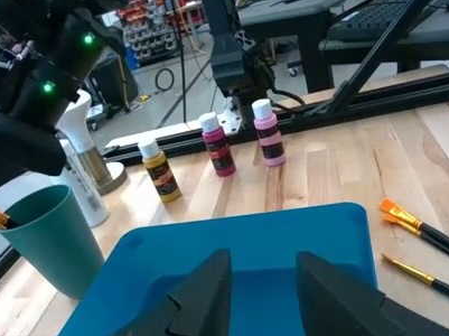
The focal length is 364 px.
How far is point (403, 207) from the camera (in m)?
0.402
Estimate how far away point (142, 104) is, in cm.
431.5
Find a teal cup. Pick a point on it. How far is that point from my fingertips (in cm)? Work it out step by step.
Where the fingertips would meet: pixel (264, 264), depth ≈ 11.0 cm
Teal cup: pixel (57, 252), depth ≈ 38.5 cm
Forward = object depth - fingertip depth = 38.5 - 11.0 = 27.5 cm
Right of the fingertips ≈ -19.4 cm
Down from the fingertips ≈ 3.5 cm
Straight-line distance = sqrt(forward^2 + right^2 + down^2) = sqrt(27.5^2 + (-19.4)^2 + 3.5^2) = 33.8 cm
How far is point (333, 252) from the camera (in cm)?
35.5
